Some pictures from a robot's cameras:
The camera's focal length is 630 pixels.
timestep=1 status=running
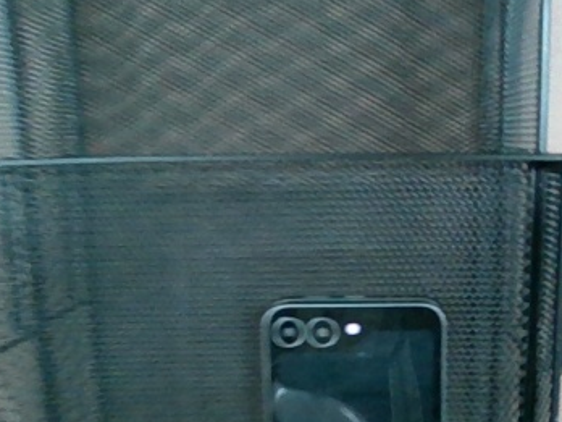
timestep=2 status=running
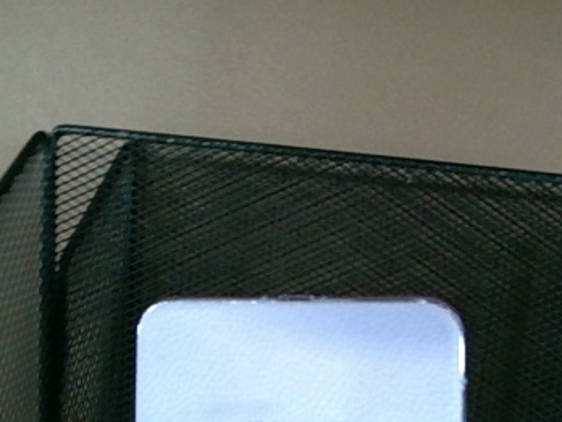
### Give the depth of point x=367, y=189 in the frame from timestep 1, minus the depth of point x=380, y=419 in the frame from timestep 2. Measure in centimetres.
12.4 cm

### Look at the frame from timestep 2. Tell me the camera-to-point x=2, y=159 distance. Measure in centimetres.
about 30.1 cm

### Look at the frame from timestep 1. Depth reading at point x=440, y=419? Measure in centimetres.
about 24.0 cm

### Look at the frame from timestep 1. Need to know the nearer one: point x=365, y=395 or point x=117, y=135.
point x=365, y=395

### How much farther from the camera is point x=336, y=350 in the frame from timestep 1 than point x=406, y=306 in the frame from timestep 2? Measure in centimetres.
11.1 cm

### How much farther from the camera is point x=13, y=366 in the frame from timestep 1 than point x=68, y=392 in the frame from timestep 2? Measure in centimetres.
6.1 cm

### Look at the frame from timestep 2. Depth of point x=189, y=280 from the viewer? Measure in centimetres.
about 28.9 cm

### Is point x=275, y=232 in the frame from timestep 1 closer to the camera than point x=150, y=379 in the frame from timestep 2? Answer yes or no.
no

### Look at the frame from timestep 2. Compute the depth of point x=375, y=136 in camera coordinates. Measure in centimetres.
about 27.5 cm

